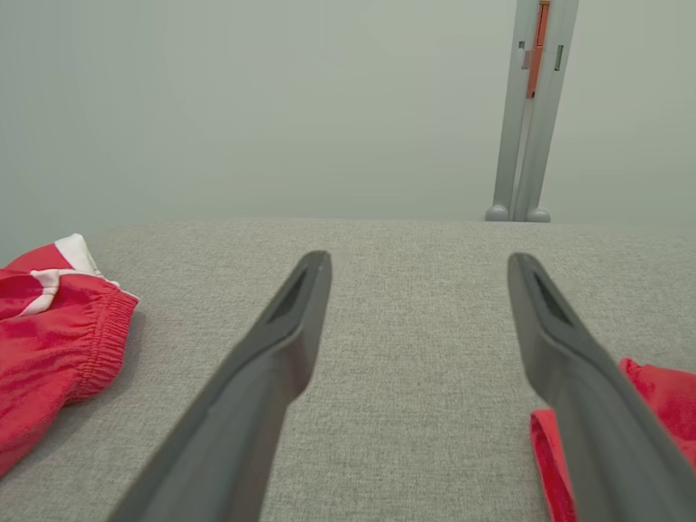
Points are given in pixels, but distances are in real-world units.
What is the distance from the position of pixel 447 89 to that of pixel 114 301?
54.0 centimetres

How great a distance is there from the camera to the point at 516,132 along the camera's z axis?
2.176ft

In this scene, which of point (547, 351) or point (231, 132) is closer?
point (547, 351)

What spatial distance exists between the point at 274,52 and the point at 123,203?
0.375m

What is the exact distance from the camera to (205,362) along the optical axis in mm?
275

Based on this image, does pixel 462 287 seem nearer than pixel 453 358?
No

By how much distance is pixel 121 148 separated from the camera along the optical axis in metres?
0.746

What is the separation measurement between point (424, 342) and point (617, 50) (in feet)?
1.860

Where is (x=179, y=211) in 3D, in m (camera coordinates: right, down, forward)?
(-0.287, -0.087, 0.798)

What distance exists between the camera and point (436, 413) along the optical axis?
230 millimetres

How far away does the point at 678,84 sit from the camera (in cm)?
57.8

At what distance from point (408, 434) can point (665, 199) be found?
0.700 metres

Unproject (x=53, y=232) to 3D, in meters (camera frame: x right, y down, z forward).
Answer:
(-0.520, -0.052, 0.842)

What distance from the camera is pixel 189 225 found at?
1.462 feet

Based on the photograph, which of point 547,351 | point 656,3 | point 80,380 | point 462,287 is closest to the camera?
point 547,351

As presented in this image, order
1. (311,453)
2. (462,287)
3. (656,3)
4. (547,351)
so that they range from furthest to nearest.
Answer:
(656,3) → (462,287) → (311,453) → (547,351)

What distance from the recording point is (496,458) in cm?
20.5

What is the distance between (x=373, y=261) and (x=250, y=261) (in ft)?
0.329

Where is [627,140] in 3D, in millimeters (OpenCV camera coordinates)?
(436, -189, 631)

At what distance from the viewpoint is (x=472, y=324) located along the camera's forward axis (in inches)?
11.08

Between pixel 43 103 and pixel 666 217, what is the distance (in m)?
1.026

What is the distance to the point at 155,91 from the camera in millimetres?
692

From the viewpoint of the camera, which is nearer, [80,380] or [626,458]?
[626,458]
